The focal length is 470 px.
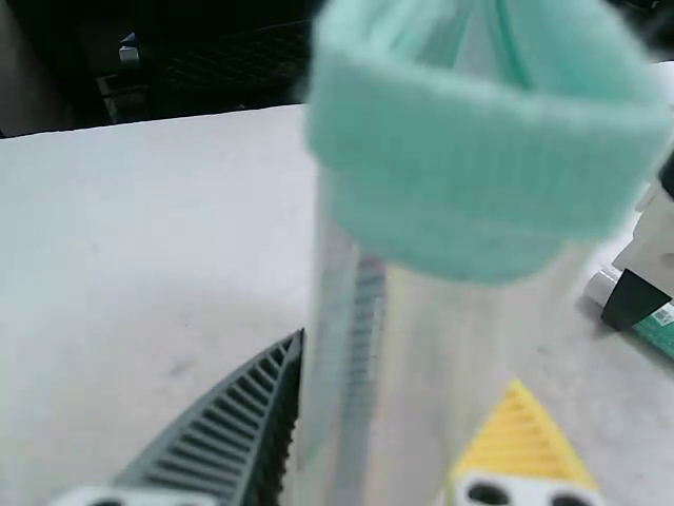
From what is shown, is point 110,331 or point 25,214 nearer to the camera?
point 110,331

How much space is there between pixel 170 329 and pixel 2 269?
5.04 inches

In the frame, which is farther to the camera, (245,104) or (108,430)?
(245,104)

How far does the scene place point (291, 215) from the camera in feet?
1.164

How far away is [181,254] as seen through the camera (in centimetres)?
32.4

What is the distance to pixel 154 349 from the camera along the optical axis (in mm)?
271

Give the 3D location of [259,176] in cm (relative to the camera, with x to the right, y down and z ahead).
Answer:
(-6.3, -6.3, 38.7)

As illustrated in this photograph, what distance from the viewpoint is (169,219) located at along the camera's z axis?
34.7 cm

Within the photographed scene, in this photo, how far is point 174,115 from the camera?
0.784m

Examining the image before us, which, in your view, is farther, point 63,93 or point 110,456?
point 63,93

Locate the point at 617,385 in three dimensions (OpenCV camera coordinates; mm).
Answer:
(153, 71, 260)

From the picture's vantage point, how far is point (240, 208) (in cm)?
35.9

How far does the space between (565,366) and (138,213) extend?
0.301m

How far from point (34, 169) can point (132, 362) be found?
0.710ft

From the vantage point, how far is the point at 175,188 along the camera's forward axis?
372 millimetres

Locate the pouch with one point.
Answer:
(474,158)

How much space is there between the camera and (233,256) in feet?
1.062

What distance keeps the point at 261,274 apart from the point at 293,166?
12.3 centimetres
